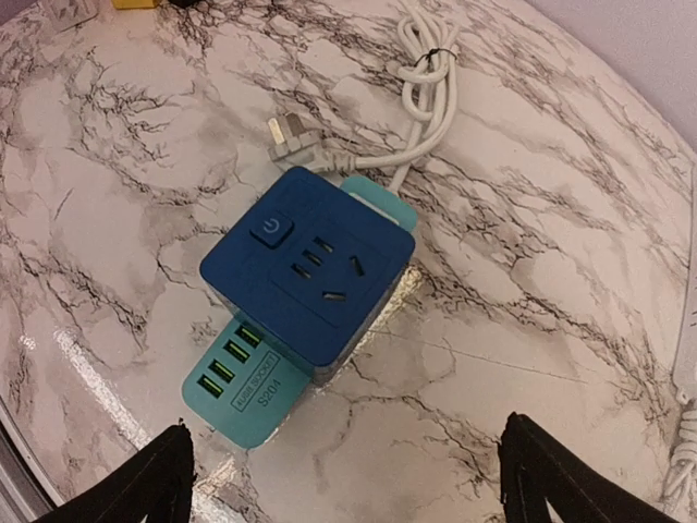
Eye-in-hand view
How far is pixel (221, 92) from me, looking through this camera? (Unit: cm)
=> 27.1
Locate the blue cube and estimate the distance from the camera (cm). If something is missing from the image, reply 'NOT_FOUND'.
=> (310, 267), 12.8 centimetres
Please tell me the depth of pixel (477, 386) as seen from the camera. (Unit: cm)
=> 20.9
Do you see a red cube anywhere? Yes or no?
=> no
